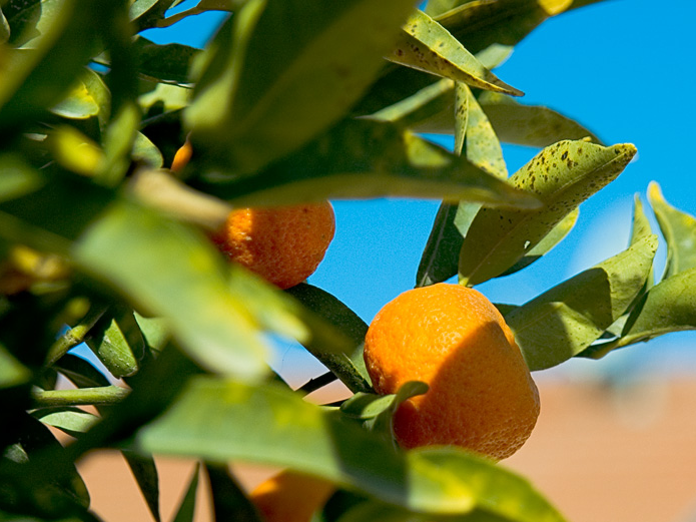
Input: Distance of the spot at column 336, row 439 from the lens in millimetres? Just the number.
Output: 359
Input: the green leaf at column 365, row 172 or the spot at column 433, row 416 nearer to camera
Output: green leaf at column 365, row 172
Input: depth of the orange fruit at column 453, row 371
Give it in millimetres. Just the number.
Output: 488
